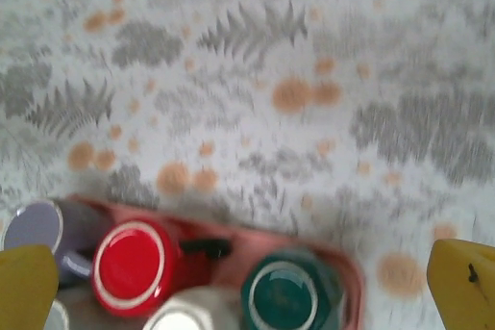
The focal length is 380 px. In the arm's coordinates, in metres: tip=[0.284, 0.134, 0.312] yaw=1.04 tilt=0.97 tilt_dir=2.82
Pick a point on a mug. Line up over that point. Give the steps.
Mug: pixel (148, 260)
Where the gripper would land: (323, 297)
Error right in the image ≈ -0.148 m
Error up in the image ≈ 0.035 m
Image right, in the arm's axes = (cos(yaw), sin(yaw)) = (cos(1.04), sin(1.04)) = (0.506, 0.862)
Image up, in the arm's axes = (-sin(yaw), cos(yaw)) = (-0.862, 0.506)
Move = error right × image right + error up × image up = -0.148 × (0.506, 0.862) + 0.035 × (-0.862, 0.506) = (-0.105, -0.110) m
New position = tip + move = (0.284, 0.134) + (-0.105, -0.110) = (0.179, 0.024) m
Distance to move = √((-0.105)² + (-0.110)²) = 0.152 m
Lined up to begin with (within 0.02 m)? 0.152 ≥ 0.02, so no
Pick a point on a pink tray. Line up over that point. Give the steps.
Pink tray: pixel (252, 245)
Where the gripper would land: (323, 297)
Error right in the image ≈ -0.078 m
Error up in the image ≈ 0.055 m
Image right, in the arm's axes = (cos(yaw), sin(yaw)) = (cos(1.04), sin(1.04)) = (0.506, 0.862)
Image up, in the arm's axes = (-sin(yaw), cos(yaw)) = (-0.862, 0.506)
Move = error right × image right + error up × image up = -0.078 × (0.506, 0.862) + 0.055 × (-0.862, 0.506) = (-0.087, -0.039) m
New position = tip + move = (0.284, 0.134) + (-0.087, -0.039) = (0.197, 0.095) m
Distance to move = √((-0.087)² + (-0.039)²) = 0.095 m
Lined up to begin with (within 0.02 m)? 0.095 ≥ 0.02, so no
